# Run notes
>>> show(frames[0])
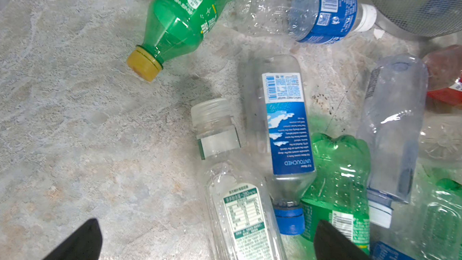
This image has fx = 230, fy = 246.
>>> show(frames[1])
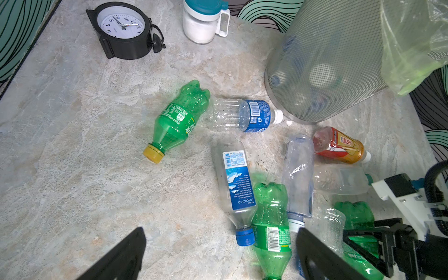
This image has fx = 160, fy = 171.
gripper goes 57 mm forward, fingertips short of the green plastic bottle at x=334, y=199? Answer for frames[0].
Yes
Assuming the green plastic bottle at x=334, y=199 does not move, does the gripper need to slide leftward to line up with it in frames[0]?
No
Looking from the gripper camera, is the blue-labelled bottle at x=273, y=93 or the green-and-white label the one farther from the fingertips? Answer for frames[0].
The blue-labelled bottle
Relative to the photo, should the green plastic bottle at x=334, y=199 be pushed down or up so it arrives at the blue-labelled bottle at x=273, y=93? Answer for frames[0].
Up
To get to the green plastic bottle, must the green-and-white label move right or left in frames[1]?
Right
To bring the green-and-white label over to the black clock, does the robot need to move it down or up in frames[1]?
Up
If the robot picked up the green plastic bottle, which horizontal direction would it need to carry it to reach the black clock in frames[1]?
Left
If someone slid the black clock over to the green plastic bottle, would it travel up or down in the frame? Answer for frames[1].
Down
